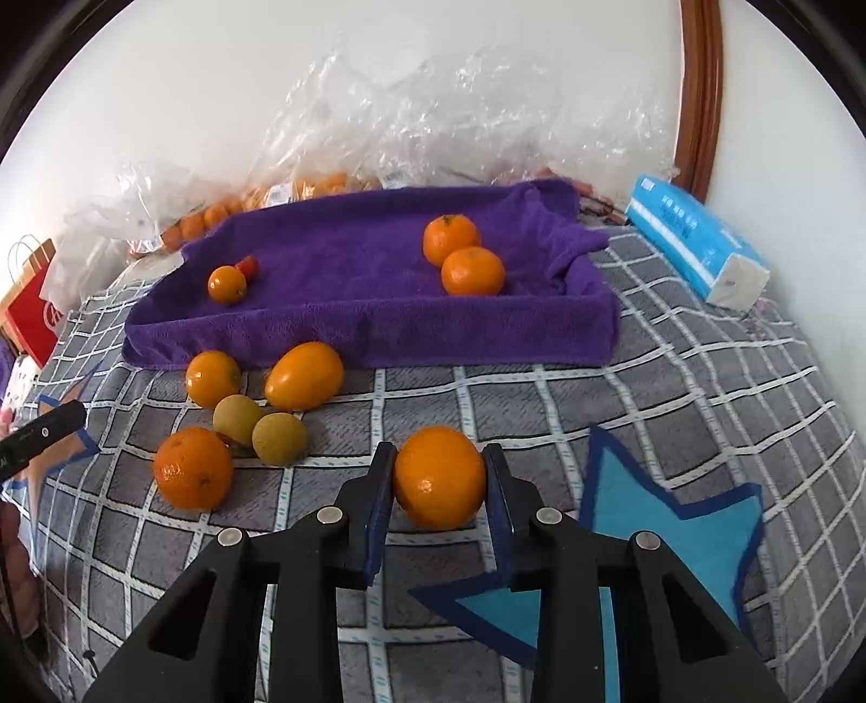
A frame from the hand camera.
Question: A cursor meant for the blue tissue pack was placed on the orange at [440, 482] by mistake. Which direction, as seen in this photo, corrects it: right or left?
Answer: right

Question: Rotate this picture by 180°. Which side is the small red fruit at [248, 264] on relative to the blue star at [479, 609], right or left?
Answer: right

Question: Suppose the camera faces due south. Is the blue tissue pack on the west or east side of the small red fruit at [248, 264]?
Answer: west

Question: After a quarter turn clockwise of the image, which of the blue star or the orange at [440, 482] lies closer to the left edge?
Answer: the blue star

